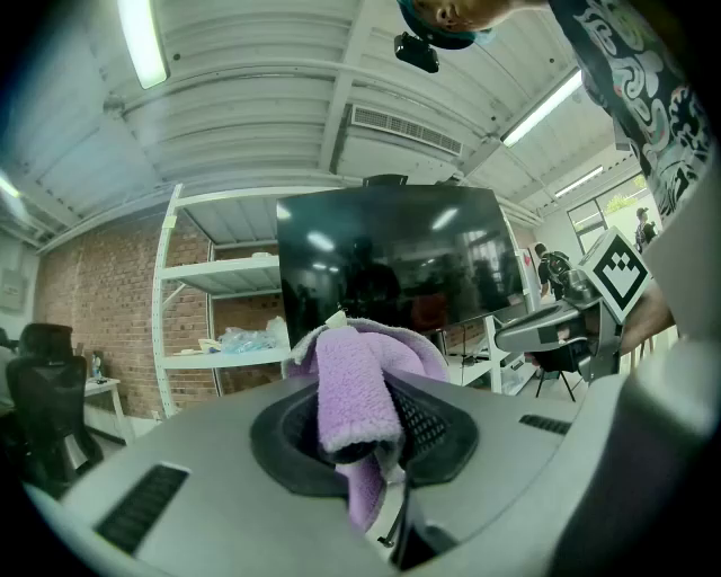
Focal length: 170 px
The folded purple cloth near (355,394) lies at roughly 6.7 centimeters from the camera.
The estimated depth of the spot at (350,247) from the camera is 69.6 centimeters.
From the lens, the spot at (270,357) is about 65.3 centimeters away.
The spot at (366,247) lies at roughly 70.0 centimeters from the camera.
Of the spot at (353,351) and the spot at (374,289), the one farther from the camera is the spot at (374,289).
The distance from the camera to the spot at (341,284) is 67.9 centimeters.
